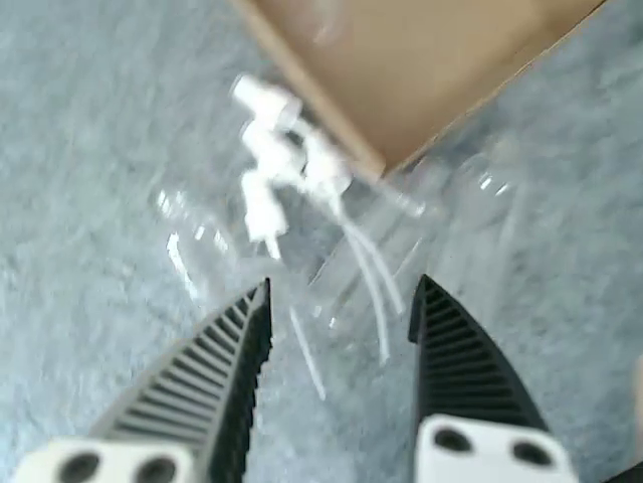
The box at [402, 70] has a depth from the camera of 11.1 inches.
The distance from the camera to the spot at pixel [235, 27] is 11.5 inches.
As the crow flies, the box at [402, 70] to the spot at pixel [318, 58] is 2.1 inches.
From the viewpoint of this photo, the spot at pixel [619, 448] is 10.4 inches away.
